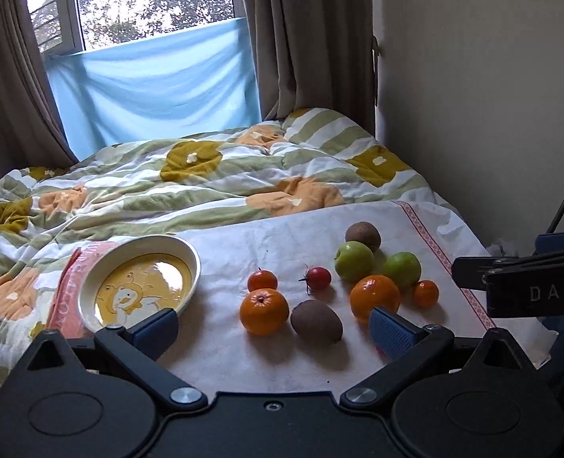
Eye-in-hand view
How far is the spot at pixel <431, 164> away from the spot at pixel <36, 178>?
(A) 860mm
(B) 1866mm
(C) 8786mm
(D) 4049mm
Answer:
(B)
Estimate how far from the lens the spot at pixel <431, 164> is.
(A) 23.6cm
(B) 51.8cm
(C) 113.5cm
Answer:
(C)
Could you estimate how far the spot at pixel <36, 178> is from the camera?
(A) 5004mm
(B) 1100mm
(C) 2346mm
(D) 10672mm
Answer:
(B)
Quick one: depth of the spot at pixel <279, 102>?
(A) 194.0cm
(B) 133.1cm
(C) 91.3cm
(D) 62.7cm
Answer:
(B)
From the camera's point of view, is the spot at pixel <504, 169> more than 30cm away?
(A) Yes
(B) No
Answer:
(A)
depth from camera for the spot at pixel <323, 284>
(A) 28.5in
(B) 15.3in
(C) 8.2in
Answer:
(B)
